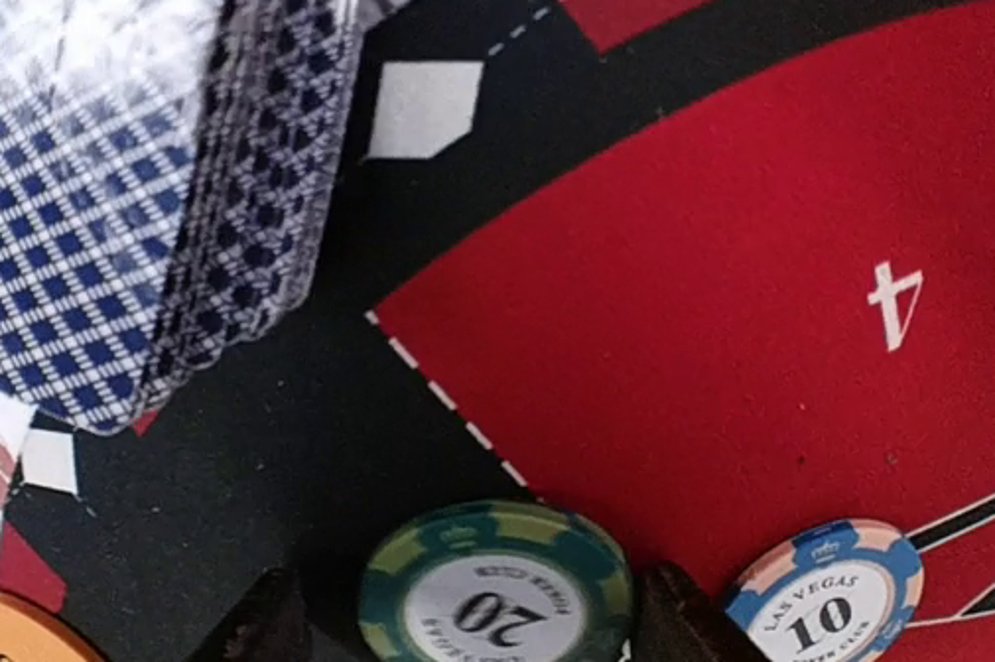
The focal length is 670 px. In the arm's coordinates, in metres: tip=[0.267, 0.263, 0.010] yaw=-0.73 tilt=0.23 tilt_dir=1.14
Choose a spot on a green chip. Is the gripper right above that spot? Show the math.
Green chip: pixel (497, 599)
Where the gripper would land: (470, 598)
Error right in the image ≈ 0.004 m
Error up in the image ≈ 0.005 m
Image right, in the arm's axes = (cos(yaw), sin(yaw)) = (cos(-0.73), sin(-0.73)) = (0.745, -0.667)
Image up, in the arm's axes = (-sin(yaw), cos(yaw)) = (0.667, 0.745)
Move = error right × image right + error up × image up = 0.004 × (0.745, -0.667) + 0.005 × (0.667, 0.745) = (0.006, 0.001) m
Goal = tip + move = (0.267, 0.263) + (0.006, 0.001) = (0.273, 0.264) m
Distance to move = √(0.006² + 0.001²) = 0.006 m
Lined up (within 0.02 m)? 0.006 < 0.02, so yes
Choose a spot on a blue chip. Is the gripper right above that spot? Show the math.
Blue chip: pixel (830, 592)
Where the gripper would land: (470, 598)
Error right in the image ≈ 0.058 m
Error up in the image ≈ -0.002 m
Image right, in the arm's axes = (cos(yaw), sin(yaw)) = (cos(-0.73), sin(-0.73)) = (0.745, -0.667)
Image up, in the arm's axes = (-sin(yaw), cos(yaw)) = (0.667, 0.745)
Move = error right × image right + error up × image up = 0.058 × (0.745, -0.667) + (-0.002) × (0.667, 0.745) = (0.042, -0.040) m
Goal = tip + move = (0.267, 0.263) + (0.042, -0.040) = (0.309, 0.223) m
Distance to move = √(0.042² + (-0.040)²) = 0.058 m
Lined up (within 0.02 m)? 0.058 ≥ 0.02, so no
